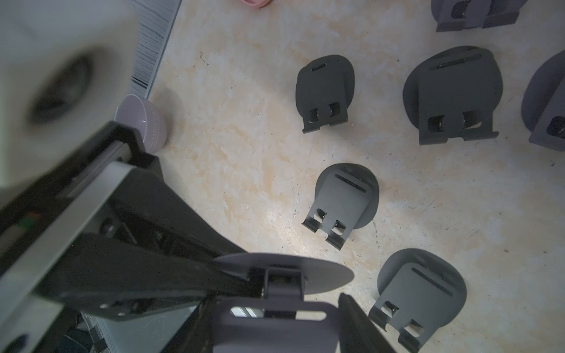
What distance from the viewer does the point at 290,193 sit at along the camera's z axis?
1.013 ft

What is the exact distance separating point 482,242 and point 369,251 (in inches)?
4.39

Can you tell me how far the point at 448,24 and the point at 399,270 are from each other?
0.247 m

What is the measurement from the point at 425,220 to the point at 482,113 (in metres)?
0.112

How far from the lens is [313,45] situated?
282 mm

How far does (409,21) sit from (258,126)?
0.228 m

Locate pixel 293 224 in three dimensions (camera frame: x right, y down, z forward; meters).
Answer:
(0.023, 0.054, 0.309)

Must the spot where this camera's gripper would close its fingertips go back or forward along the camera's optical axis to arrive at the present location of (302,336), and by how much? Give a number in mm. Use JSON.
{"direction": "back", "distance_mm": 18}

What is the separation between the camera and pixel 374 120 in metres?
0.250

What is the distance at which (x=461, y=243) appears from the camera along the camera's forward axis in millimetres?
214

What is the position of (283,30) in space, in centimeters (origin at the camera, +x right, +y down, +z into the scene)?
(0.7, -22.4, 30.3)

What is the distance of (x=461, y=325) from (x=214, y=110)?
454 mm

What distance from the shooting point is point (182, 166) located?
1.394 ft

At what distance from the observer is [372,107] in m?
0.250

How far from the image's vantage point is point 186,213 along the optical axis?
8.9 centimetres

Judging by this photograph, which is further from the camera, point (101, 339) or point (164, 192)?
point (101, 339)

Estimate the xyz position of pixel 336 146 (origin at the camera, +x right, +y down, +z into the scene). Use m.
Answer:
(0.080, -0.053, 0.273)

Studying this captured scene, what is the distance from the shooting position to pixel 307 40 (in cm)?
28.6

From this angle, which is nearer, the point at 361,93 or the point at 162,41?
the point at 361,93

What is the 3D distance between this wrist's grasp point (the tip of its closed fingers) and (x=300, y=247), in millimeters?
215

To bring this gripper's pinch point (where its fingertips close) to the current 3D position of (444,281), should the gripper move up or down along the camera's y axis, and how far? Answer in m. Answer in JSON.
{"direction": "down", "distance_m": 0.043}

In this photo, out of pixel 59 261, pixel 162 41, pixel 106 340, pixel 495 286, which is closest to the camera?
pixel 59 261

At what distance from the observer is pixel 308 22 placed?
11.18 inches

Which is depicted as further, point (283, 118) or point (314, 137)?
point (283, 118)

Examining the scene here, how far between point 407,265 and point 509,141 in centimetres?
15.2

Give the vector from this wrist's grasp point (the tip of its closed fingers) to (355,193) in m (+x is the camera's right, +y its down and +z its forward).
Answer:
(0.094, -0.044, 0.150)

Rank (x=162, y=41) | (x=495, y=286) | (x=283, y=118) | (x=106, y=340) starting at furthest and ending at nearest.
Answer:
(x=106, y=340) → (x=162, y=41) → (x=283, y=118) → (x=495, y=286)
